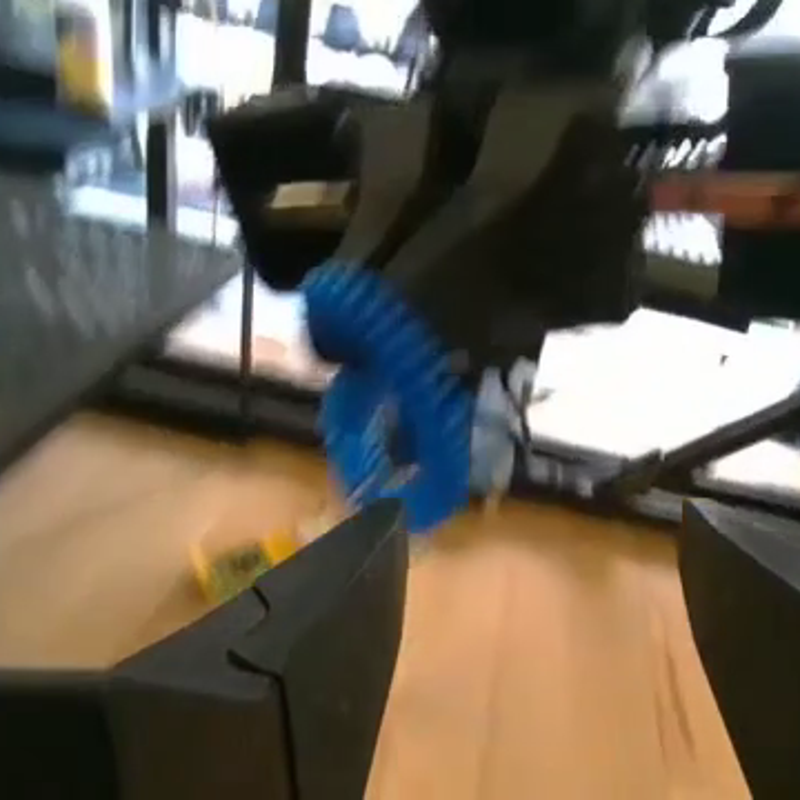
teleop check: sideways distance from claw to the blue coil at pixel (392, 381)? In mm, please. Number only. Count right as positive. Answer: -25
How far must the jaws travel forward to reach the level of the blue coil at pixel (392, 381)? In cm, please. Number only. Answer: 2.5
